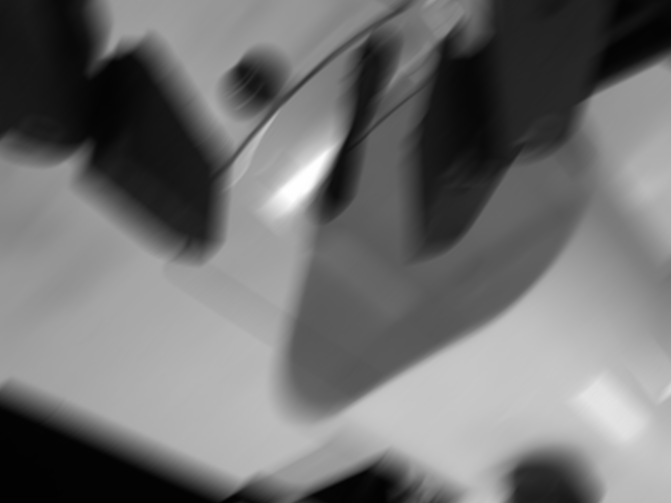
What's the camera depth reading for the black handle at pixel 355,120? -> 178 mm.
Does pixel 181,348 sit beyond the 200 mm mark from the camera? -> Yes.
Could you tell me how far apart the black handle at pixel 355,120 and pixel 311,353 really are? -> 94 mm.
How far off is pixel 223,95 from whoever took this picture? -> 292 mm.
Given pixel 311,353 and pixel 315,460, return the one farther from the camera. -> Pixel 315,460.
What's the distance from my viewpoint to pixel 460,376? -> 113 mm.
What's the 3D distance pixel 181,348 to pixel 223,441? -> 162 mm.
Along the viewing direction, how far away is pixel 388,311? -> 242 mm.
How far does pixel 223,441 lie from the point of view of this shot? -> 541 mm.
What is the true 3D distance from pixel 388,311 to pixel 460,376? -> 130 mm.
